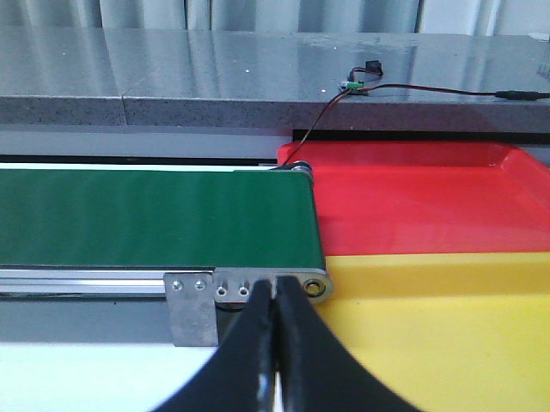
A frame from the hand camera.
**left/right distance from the fingertips to the red tray seen at 390,196**
139 millimetres to the right to line up with the red tray seen at 390,196.

**From the hand camera, give the yellow tray seen at 449,328's vertical offset from the gripper centerline.**
A correction of 142 millimetres down.

**Camera view: the yellow tray seen at 449,328 left or right of the gripper?**
Going by the photo, right.

**What is the forward (approach-axis) distance from the jaw tips to the red tray seen at 390,196?**
390 millimetres or so.

**Please estimate how far the yellow tray seen at 449,328 lies ahead of the gripper tips along its pointing axis.**
177 millimetres in the pointing direction.

